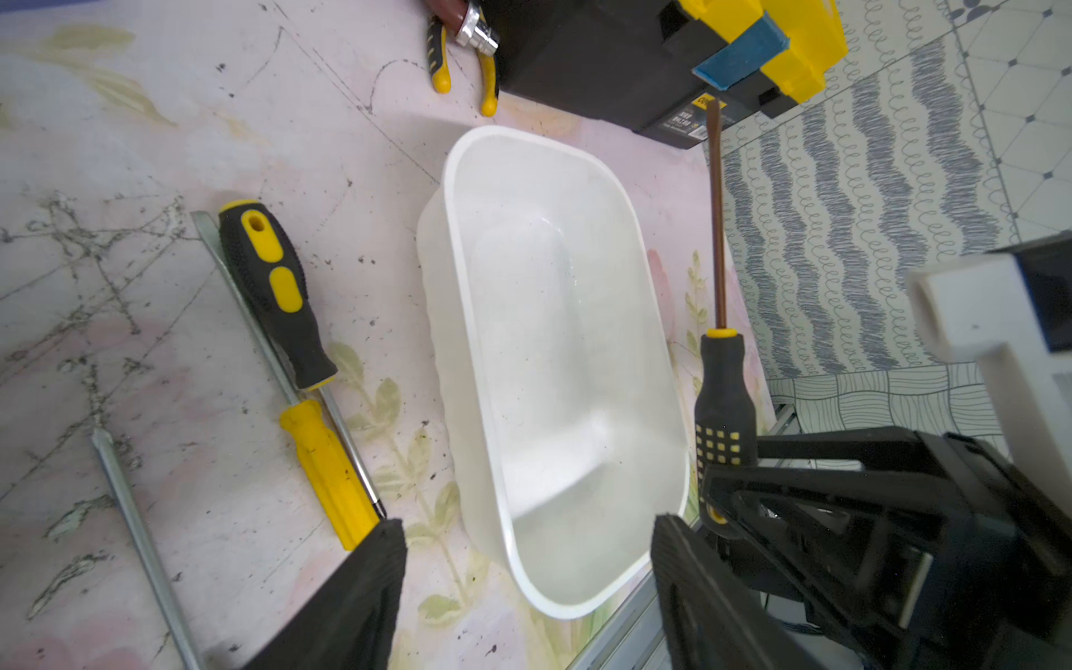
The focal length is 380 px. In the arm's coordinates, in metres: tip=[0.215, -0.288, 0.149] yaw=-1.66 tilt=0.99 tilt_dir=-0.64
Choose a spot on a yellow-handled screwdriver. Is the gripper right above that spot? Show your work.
Yellow-handled screwdriver: pixel (328, 469)
Where the gripper would land: (369, 500)
Offset right in the image ≈ -0.024 m
Offset up in the image ≈ 0.015 m
Image right, in the arm's axes = (cos(yaw), sin(yaw)) = (cos(-1.66), sin(-1.66)) = (-0.089, -0.996)
Image up, in the arm's axes = (-sin(yaw), cos(yaw)) = (0.996, -0.089)
Move = offset right * image right + offset up * image up = -0.024 * (-0.089, -0.996) + 0.015 * (0.996, -0.089) = (0.017, 0.023) m
Target = tip + move = (0.215, -0.288) + (0.017, 0.023) = (0.232, -0.265) m
Length of the move = sqrt(0.017^2 + 0.023^2) = 0.029 m
Lined up (within 0.02 m)? 0.029 >= 0.02, so no
